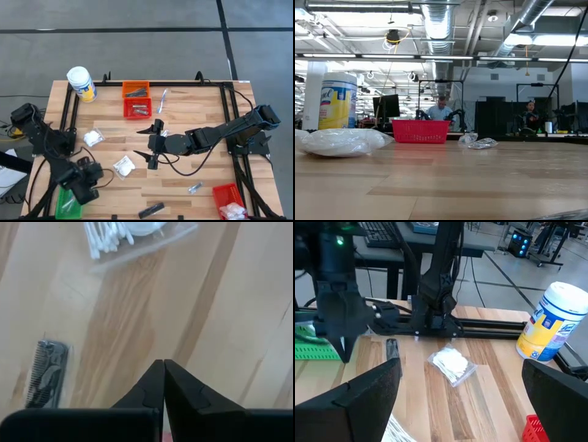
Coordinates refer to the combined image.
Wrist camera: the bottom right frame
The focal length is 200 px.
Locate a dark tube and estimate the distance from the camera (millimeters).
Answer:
(392, 349), 507 millimeters

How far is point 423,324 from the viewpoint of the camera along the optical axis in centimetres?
56.5

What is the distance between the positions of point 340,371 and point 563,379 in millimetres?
447

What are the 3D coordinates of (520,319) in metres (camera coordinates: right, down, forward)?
(0.295, -0.049, 0.741)

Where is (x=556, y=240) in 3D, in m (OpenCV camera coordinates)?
(2.748, -2.194, 4.673)

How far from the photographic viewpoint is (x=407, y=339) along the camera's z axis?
1.803ft

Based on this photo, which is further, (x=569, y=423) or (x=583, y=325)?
(x=583, y=325)

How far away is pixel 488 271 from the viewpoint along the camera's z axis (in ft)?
11.860

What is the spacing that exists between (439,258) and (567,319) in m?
0.330

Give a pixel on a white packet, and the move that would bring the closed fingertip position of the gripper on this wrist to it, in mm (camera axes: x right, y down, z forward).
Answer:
(450,364), offset (11, 60, 371)

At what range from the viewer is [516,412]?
0.432 m

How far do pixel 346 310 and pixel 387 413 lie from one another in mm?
198

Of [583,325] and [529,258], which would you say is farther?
[529,258]

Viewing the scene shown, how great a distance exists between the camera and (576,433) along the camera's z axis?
69 millimetres

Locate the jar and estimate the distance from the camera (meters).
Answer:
(556, 321), 0.476 meters

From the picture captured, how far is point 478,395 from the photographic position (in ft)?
1.476

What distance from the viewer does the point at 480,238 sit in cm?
101.4

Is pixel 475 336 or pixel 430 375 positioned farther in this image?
pixel 475 336

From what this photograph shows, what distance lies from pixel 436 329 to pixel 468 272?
303.7cm

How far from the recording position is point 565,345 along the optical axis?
2200 mm

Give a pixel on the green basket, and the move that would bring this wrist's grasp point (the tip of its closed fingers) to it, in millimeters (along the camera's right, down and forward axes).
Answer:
(298, 346), offset (-299, 11, 289)
